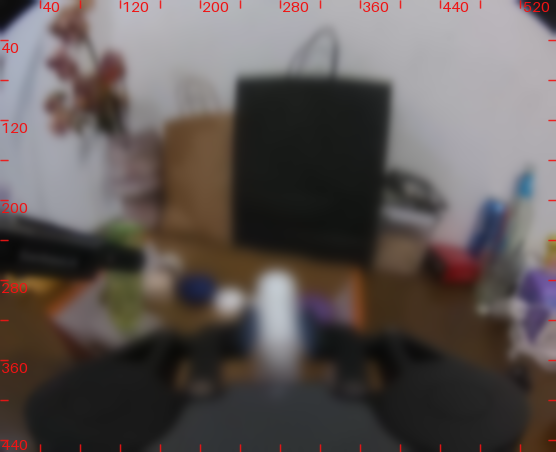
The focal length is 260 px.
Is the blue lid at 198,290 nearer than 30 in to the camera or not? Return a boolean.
true
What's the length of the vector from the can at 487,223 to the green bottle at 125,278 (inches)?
roughly 23.3 in
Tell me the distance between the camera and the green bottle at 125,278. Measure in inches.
roughly 7.0 in
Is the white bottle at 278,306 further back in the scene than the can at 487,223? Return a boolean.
false
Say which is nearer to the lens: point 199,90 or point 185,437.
point 185,437
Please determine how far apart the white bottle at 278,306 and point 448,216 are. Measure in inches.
roughly 19.5 in
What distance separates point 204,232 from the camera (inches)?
roughly 20.8 in
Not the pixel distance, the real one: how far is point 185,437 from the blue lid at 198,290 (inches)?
roughly 13.1 in
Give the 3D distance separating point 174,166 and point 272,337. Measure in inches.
roughly 20.3 in
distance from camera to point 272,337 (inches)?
roughly 4.8 in
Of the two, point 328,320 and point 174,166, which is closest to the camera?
point 328,320
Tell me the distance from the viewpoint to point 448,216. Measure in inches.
roughly 18.2 in
